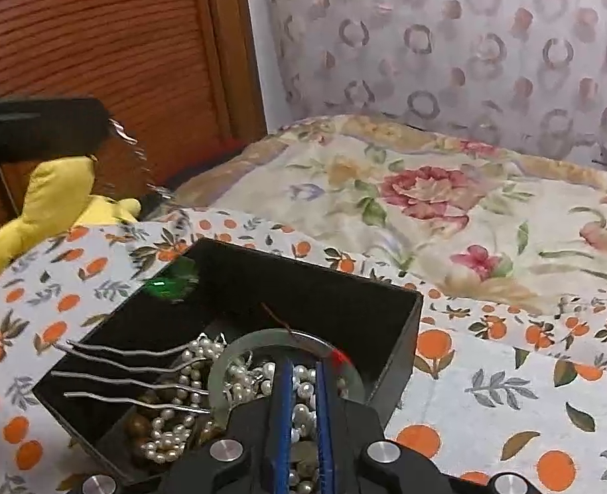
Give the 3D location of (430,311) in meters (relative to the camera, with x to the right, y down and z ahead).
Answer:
(0.191, 0.096, 0.591)

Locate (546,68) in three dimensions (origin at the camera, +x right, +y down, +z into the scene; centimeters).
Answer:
(106.5, -80.4, 144.5)

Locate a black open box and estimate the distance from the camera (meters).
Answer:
[399, 346], 0.146 meters

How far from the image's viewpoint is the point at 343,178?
1038 millimetres

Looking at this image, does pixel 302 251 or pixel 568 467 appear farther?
pixel 302 251

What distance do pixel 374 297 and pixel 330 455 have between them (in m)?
0.11

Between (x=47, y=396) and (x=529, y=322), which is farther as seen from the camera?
(x=529, y=322)

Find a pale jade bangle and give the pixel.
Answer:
(233, 353)

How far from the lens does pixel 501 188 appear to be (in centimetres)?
94.0

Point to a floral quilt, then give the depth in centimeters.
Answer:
(472, 207), 87.7 centimeters

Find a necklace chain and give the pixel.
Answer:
(123,133)

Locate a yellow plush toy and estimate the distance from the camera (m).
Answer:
[61,193], 0.515 m

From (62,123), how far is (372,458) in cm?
11.6

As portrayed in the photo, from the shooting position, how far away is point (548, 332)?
1.649ft

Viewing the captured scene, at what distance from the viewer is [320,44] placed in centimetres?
192.0

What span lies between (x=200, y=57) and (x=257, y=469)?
122.6 cm

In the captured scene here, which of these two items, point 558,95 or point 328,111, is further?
point 328,111

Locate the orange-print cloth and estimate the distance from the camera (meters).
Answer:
(604, 452), 0.138 meters

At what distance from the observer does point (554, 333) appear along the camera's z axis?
49.6 cm

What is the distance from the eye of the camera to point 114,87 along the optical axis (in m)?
0.87

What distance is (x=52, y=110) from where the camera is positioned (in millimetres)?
96

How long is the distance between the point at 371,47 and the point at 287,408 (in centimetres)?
201.9

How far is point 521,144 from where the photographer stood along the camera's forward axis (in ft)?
5.57
